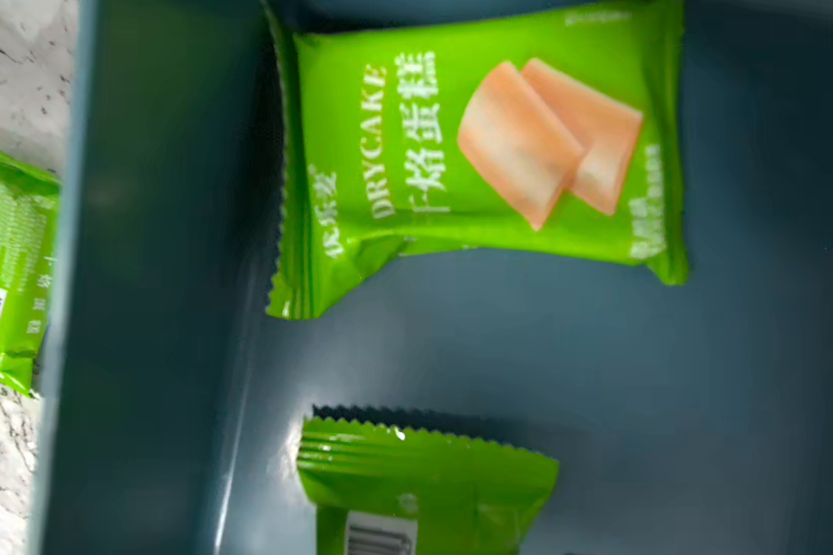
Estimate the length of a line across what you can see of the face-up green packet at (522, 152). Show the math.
True size ≈ 7.2 cm
Endpoints: (285, 163), (677, 146)
Apparent size = √((677 − 285)² + (163 − 146)²) = 392 px
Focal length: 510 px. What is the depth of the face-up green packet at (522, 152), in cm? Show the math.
Depth = focal length × true size / apparent size = 510 × 7.2 / 392 = 9.4 cm
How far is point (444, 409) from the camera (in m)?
0.113
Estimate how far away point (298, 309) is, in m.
0.096
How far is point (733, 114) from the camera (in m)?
0.104
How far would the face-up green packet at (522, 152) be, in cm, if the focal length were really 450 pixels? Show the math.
Depth = focal length × true size / apparent size = 450 × 7.2 / 392 = 8.3 cm
